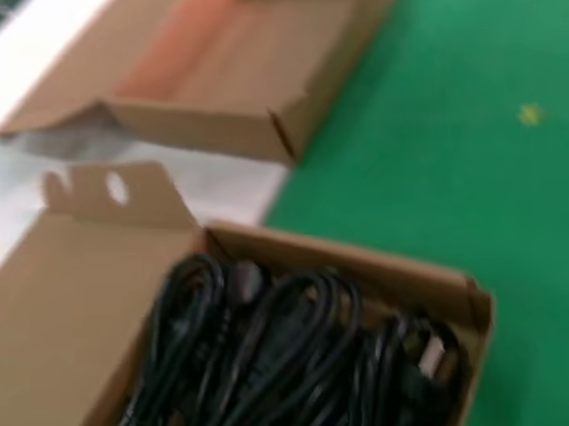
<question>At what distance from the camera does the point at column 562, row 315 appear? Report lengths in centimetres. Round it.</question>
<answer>27 cm.</answer>
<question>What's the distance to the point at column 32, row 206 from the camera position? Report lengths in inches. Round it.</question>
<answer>20 in.</answer>
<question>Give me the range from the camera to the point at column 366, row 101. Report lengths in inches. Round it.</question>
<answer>17 in.</answer>
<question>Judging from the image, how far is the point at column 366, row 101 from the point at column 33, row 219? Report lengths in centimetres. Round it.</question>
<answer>31 cm.</answer>
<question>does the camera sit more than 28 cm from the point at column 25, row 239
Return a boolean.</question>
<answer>True</answer>
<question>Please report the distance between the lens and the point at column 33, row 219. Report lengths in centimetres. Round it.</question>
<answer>49 cm.</answer>
